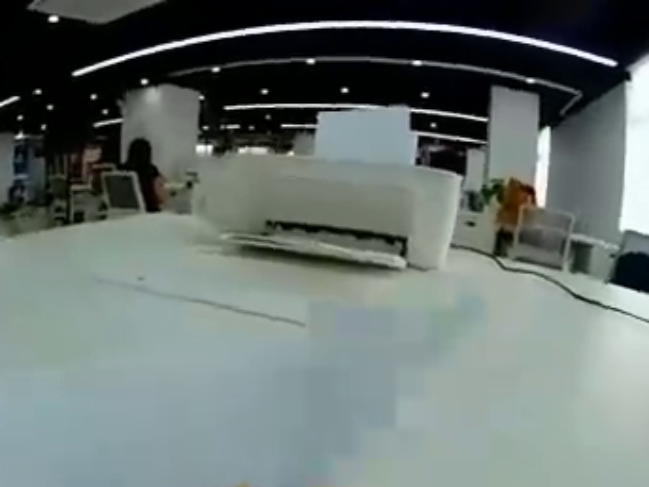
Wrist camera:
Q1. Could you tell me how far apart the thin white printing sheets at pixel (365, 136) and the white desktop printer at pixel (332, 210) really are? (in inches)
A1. Around 12.0 in.

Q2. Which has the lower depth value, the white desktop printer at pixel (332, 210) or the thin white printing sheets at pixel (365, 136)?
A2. Going with the white desktop printer.

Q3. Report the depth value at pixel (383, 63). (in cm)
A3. Somewhere near 521.8 cm.

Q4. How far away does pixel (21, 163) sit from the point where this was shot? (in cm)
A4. The camera is 429.1 cm from pixel (21, 163).

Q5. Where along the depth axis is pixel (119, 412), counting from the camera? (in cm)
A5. 16.6 cm from the camera.

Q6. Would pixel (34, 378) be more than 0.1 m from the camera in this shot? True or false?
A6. true

